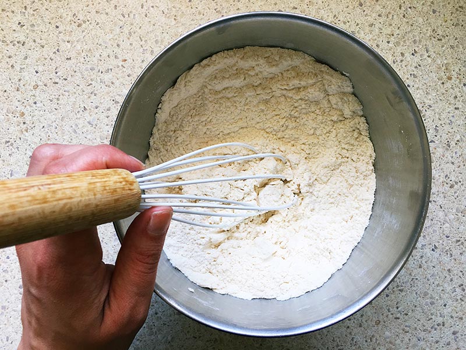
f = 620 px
Guess how far the bowl rim near (424, 188) is from the lens. (in mm) No need to be exact. Answer in a sentence.
Looking through the camera, the bowl rim near (424, 188) is about 429 millimetres away.

Which is closer to the camera if you compare the metal mixing bowl near (388, 168) and the surface at (53, 266)? Answer in a sentence.
Of the two, the metal mixing bowl near (388, 168) and the surface at (53, 266), the one nearest the camera is the surface at (53, 266).

depth from camera for the surface at (370, 223)
(in mm) No need to be exact. Answer in a sentence.
The distance between the camera and the surface at (370, 223) comes out to 478 millimetres.

i need the depth for the surface at (341, 140)
(in mm) No need to be exact. Answer in a sentence.
The estimated depth of the surface at (341, 140) from the camera is 487 millimetres.

Tell me how far into the scene the surface at (212, 131) sits, measured from the camera. (in mm) No need to be exact. Answer in a sentence.
The estimated depth of the surface at (212, 131) from the camera is 486 millimetres.

What's the length of the vector from the metal mixing bowl near (388, 168) to the surface at (341, 140), in mm? No need to be exact. Answer in a sentence.
The distance of the metal mixing bowl near (388, 168) from the surface at (341, 140) is about 43 millimetres.

